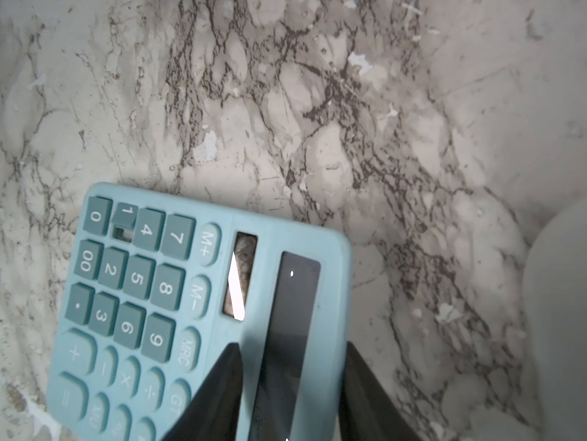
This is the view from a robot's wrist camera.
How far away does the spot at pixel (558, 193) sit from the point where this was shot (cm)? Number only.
11.2
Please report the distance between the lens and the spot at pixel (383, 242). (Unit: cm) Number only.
11.9
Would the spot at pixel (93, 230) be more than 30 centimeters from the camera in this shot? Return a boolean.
false
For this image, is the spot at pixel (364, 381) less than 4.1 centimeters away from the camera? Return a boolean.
false
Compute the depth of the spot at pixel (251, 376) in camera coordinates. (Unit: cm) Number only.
8.9
